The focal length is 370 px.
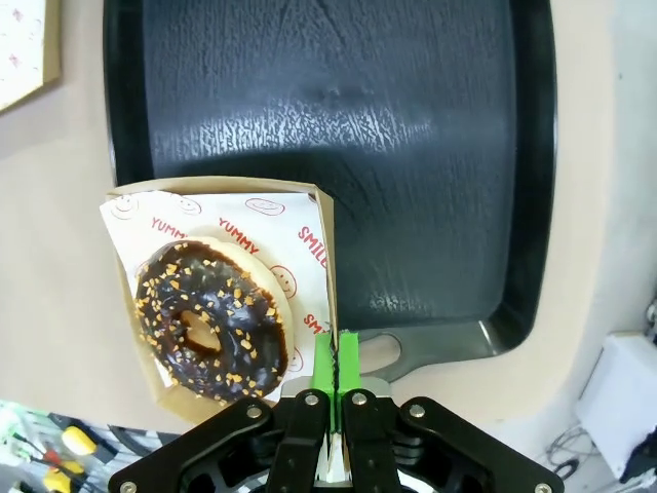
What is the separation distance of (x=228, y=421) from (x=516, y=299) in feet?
0.781

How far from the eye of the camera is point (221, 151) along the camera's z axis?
23.0 centimetres

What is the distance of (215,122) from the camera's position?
223 mm

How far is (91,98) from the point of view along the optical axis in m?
0.221

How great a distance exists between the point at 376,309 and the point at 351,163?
0.355 ft

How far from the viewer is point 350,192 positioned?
24.1 centimetres

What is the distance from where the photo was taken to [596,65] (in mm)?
208

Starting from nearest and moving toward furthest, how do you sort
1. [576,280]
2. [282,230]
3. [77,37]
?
[282,230] < [77,37] < [576,280]

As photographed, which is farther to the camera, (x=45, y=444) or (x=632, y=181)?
(x=632, y=181)

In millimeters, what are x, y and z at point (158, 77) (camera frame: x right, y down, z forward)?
(-114, -118, 211)

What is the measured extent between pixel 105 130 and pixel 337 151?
0.173m

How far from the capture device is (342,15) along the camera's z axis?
0.657 feet

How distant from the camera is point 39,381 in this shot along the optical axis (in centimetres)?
32.1

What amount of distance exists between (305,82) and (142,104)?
0.111m

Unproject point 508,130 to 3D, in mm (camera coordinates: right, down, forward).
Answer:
(123, -85, 225)

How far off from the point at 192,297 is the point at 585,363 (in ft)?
5.919

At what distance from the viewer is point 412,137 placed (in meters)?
0.228

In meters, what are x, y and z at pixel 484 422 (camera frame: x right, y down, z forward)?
(0.156, 0.170, 0.328)

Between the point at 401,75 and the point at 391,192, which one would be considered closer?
the point at 401,75

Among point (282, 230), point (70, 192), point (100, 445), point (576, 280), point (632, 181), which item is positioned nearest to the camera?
point (282, 230)

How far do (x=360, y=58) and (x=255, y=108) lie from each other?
0.074 meters

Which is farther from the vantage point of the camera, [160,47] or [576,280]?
[576,280]

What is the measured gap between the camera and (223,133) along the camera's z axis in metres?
0.226
